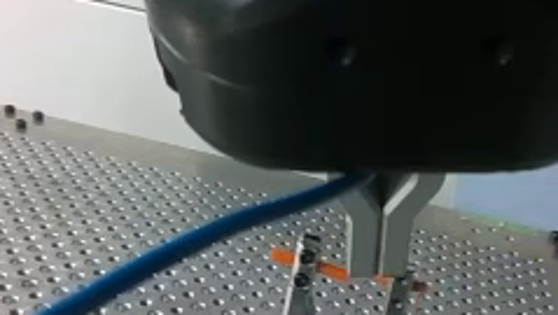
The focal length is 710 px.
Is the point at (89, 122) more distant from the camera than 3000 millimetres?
No

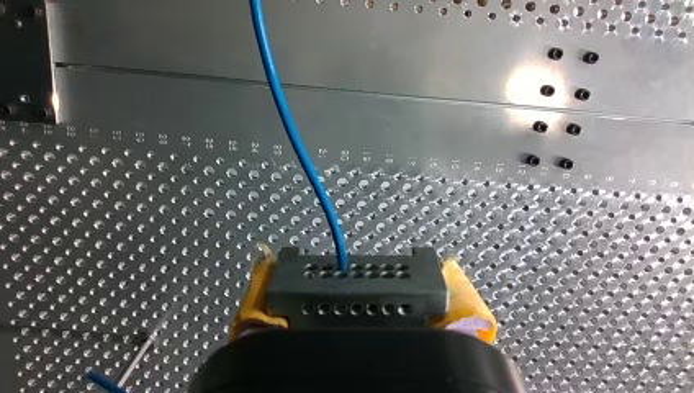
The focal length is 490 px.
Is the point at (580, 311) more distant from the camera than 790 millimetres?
No

